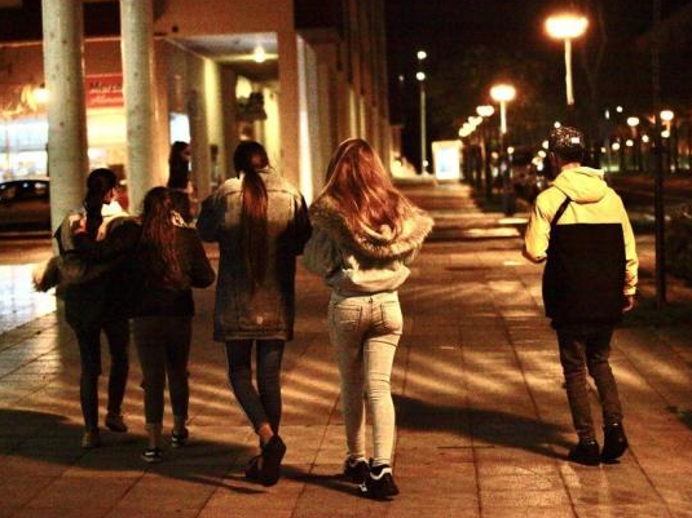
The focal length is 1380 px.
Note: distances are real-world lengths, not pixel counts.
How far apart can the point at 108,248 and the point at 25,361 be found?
4.07 m

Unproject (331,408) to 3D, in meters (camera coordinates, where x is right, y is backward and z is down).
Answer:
(-0.10, -9.31, 1.01)

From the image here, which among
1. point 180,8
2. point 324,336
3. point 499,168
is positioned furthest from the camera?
point 499,168

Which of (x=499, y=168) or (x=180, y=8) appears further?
(x=499, y=168)

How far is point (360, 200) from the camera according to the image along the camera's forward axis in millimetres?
6654

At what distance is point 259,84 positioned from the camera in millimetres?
48545

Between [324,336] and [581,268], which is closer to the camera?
[581,268]

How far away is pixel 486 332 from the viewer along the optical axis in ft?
43.0

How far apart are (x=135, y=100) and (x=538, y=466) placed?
51.7ft

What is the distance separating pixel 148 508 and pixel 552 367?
4.94 m

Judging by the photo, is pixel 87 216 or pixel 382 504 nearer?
pixel 382 504

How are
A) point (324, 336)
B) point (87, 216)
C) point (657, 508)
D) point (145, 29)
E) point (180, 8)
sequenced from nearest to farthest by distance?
point (657, 508) < point (87, 216) < point (324, 336) < point (145, 29) < point (180, 8)

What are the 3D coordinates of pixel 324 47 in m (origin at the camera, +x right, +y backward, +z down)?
(-0.57, -35.37, -5.45)

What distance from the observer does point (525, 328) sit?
13332 mm

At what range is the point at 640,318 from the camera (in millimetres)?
13444

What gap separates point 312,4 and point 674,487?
84.5ft

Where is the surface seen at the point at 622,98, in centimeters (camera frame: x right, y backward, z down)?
(1447, -7178, -838)

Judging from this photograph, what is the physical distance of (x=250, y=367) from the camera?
7269mm

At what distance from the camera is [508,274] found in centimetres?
1948

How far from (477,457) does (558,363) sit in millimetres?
3575

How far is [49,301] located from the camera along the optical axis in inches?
658

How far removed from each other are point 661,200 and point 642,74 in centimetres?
5885

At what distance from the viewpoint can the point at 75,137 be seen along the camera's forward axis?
53.6 ft
